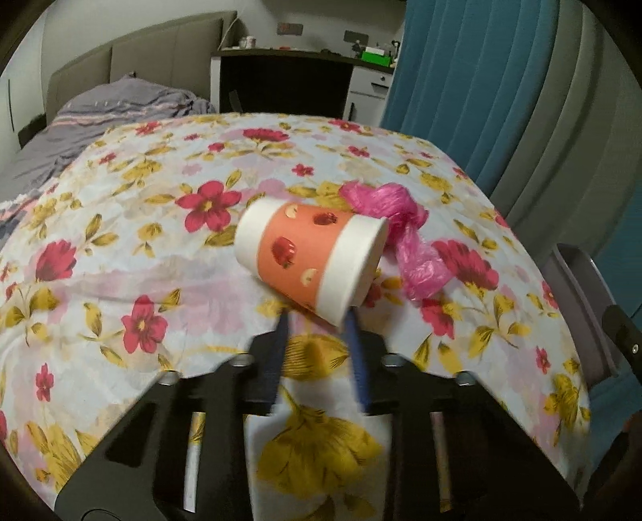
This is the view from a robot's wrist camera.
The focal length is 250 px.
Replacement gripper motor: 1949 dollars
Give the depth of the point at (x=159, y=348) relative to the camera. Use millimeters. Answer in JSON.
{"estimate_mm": 122}

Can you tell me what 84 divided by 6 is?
84 divided by 6 is 14.

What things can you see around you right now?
I can see a cup, a crumpled pink plastic bag, a floral-covered bed with a grey headboard, a desk, blue and grey curtains, a grey bin and my black gripper.

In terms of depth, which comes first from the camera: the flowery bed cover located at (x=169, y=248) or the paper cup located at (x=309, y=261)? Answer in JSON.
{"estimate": "paper cup"}

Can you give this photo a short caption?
Gripper reaching over a floral bed

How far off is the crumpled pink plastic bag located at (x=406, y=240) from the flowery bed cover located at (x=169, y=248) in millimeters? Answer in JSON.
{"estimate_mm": 193}

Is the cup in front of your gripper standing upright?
No, the cup is lying on its side.

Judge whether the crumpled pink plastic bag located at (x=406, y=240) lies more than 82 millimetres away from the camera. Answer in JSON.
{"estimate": true}

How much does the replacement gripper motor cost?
The replacement gripper motor costs 1949 dollars.

